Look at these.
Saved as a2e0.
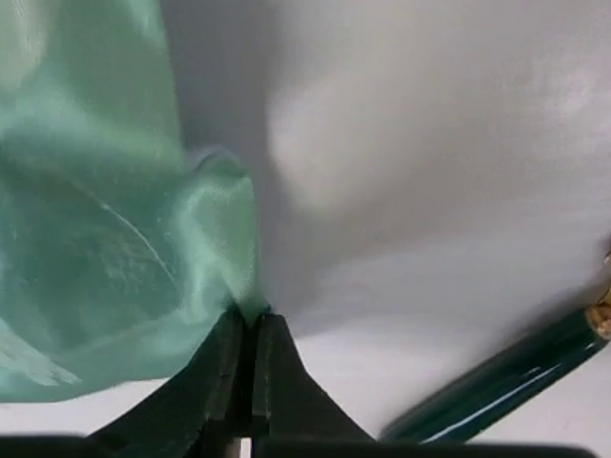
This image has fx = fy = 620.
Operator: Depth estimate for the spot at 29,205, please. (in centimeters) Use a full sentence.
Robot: Seen from the camera, the spot at 29,205 lies at a depth of 15 centimeters.
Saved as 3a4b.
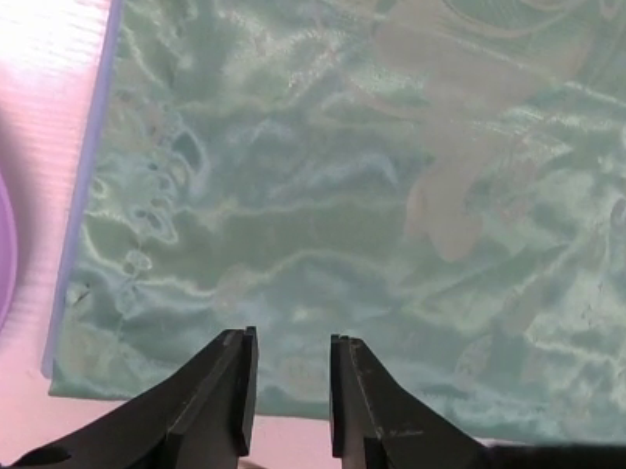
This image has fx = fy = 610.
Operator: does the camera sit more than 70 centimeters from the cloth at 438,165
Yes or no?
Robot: no
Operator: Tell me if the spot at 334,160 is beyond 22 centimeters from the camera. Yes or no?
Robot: yes
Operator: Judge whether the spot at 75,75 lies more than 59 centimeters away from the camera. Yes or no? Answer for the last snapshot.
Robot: no
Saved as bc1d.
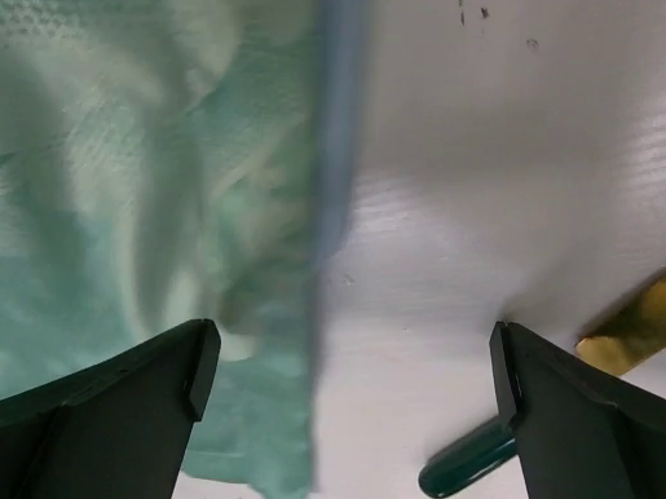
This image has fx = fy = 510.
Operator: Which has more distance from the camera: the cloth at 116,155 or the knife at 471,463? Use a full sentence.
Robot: Of the knife at 471,463 and the cloth at 116,155, the one farther from the camera is the knife.
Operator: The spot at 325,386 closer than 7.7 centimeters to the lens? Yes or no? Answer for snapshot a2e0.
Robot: no
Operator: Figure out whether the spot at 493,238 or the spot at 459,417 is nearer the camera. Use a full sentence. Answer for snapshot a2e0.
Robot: Depth-wise, of the spot at 459,417 and the spot at 493,238, the nearer is the spot at 493,238.
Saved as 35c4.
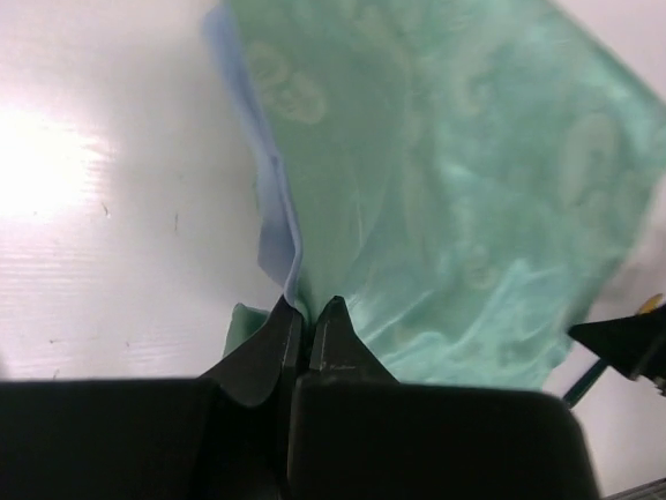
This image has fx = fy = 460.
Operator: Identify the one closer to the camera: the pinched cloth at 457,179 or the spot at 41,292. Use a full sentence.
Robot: Between the pinched cloth at 457,179 and the spot at 41,292, the lens is nearest to the spot at 41,292.
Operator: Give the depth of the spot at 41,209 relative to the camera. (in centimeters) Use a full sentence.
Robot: The camera is separated from the spot at 41,209 by 28 centimeters.
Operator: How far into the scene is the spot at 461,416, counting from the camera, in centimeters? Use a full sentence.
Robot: The distance between the lens and the spot at 461,416 is 3 centimeters.
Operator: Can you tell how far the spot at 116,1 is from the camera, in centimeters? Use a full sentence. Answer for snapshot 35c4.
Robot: From the look of it, the spot at 116,1 is 27 centimeters from the camera.
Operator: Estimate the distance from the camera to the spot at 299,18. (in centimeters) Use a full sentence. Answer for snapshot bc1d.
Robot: The range from the camera to the spot at 299,18 is 11 centimeters.
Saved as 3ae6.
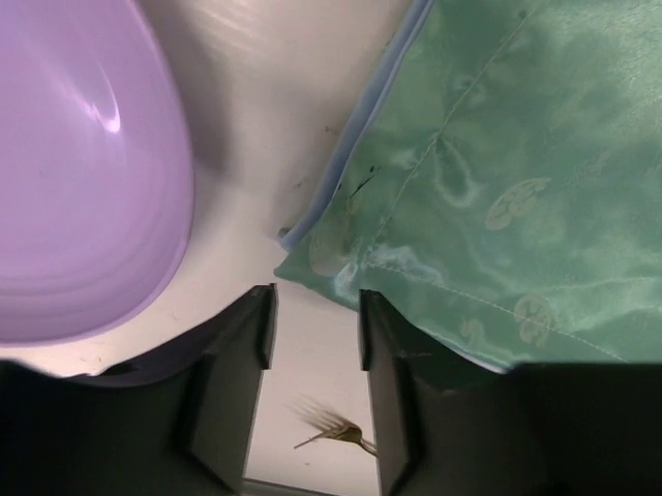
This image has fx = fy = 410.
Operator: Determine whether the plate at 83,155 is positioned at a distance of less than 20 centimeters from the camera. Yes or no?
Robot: yes
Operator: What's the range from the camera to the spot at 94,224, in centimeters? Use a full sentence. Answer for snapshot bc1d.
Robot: The spot at 94,224 lies at roughly 16 centimeters from the camera.
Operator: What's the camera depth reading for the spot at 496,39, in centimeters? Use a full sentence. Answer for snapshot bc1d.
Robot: The z-distance from the camera to the spot at 496,39 is 10 centimeters.
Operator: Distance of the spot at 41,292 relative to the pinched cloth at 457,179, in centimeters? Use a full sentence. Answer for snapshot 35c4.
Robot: The vector from the pinched cloth at 457,179 to the spot at 41,292 has a length of 32 centimeters.
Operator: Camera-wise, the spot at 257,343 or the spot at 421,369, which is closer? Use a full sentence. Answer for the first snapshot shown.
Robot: Out of the spot at 257,343 and the spot at 421,369, closest to the camera is the spot at 257,343.
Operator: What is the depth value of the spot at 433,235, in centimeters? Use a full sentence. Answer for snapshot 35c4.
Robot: From the look of it, the spot at 433,235 is 38 centimeters from the camera.
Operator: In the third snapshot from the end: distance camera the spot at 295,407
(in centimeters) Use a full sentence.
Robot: The z-distance from the camera to the spot at 295,407 is 19 centimeters.
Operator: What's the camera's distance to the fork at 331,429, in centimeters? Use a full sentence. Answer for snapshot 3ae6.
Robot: The fork at 331,429 has a depth from the camera of 29 centimeters.
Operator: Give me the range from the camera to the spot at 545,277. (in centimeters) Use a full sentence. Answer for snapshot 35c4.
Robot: The distance from the camera to the spot at 545,277 is 45 centimeters.
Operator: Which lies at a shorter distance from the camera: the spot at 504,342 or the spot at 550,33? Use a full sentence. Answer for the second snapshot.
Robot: Between the spot at 550,33 and the spot at 504,342, the nearer to the camera turns out to be the spot at 550,33.
